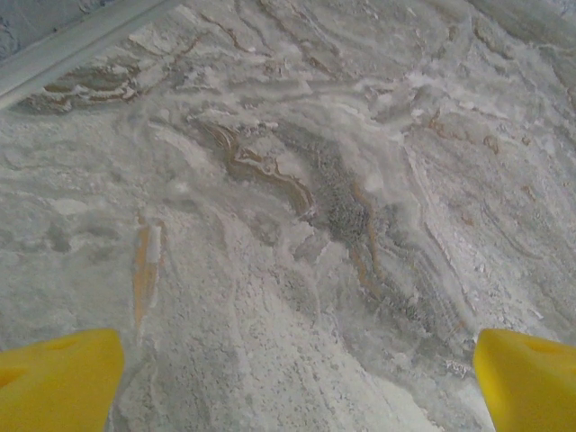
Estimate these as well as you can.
| nearer the camera, pixel (49, 25) or pixel (431, 405) | pixel (431, 405) |
| pixel (391, 262) camera depth (inches) | 7.9 |
| distance camera to pixel (233, 72) (inches) | 9.0 |
| depth reading for pixel (545, 392) (inches) | 2.7 |
| pixel (71, 280) ↔ pixel (391, 262) distance (inches) | 6.4 |
| pixel (71, 280) depth value (inches) | 6.2 |
| pixel (310, 229) distance to camera (inches) | 7.7 |
| direct distance pixel (49, 25)–pixel (545, 392) (inches) | 13.4 |
